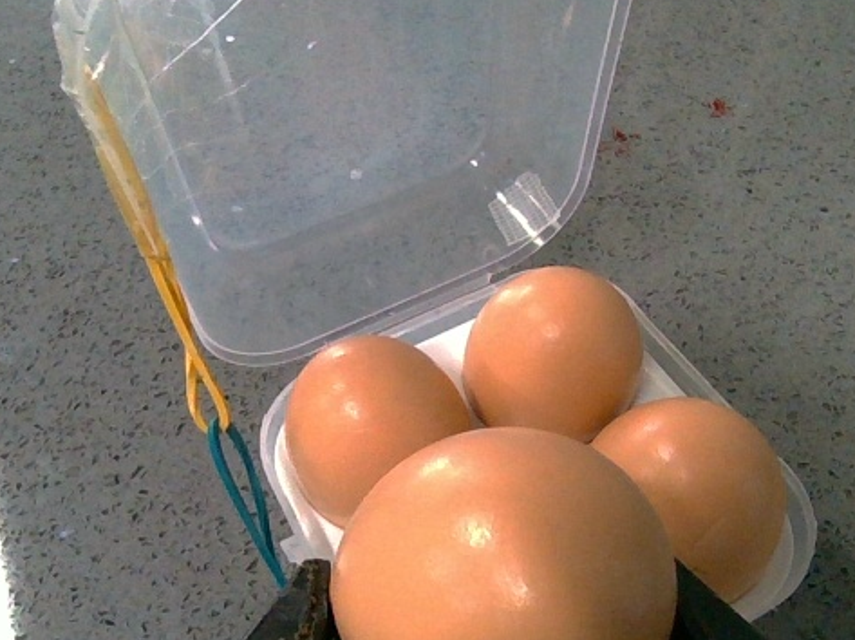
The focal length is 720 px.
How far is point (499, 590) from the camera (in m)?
0.076
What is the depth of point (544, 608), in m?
0.075
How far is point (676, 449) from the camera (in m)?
0.134
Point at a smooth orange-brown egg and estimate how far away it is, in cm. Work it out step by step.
Position in the image: (554, 342)
Endpoints: (471, 335), (640, 364)
Size in pixels = √((640 − 471)² + (364 − 335)²) = 171 px
Physical size ≈ 3.9 cm
Distance from the camera = focal length × physical size / size in pixels = 720 × 3.9 / 171 = 16.4 cm
